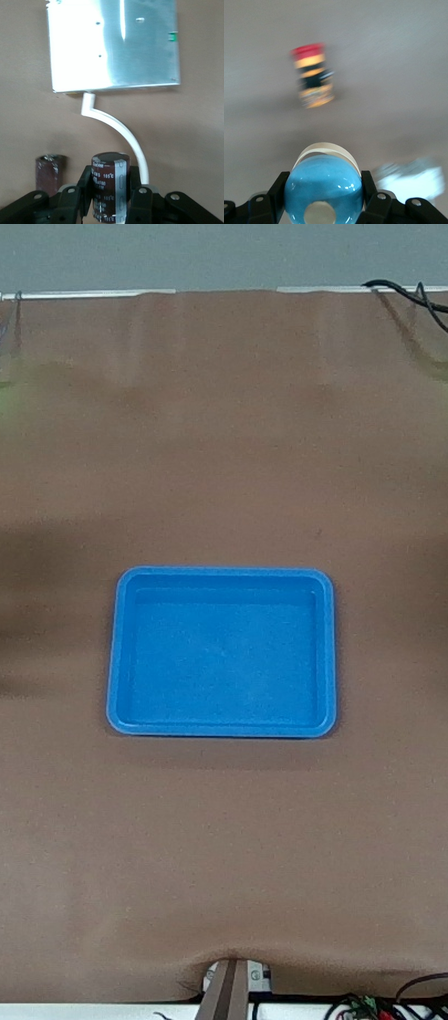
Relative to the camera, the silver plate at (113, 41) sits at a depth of 188mm.
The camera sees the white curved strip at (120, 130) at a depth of 205mm.
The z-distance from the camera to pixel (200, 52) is 221mm.
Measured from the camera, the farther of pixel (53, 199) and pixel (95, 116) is pixel (95, 116).
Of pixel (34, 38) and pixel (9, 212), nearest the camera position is pixel (9, 212).
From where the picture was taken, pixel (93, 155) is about 233mm away.
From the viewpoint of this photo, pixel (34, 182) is 238mm away.
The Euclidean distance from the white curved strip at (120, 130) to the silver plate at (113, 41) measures 94mm.
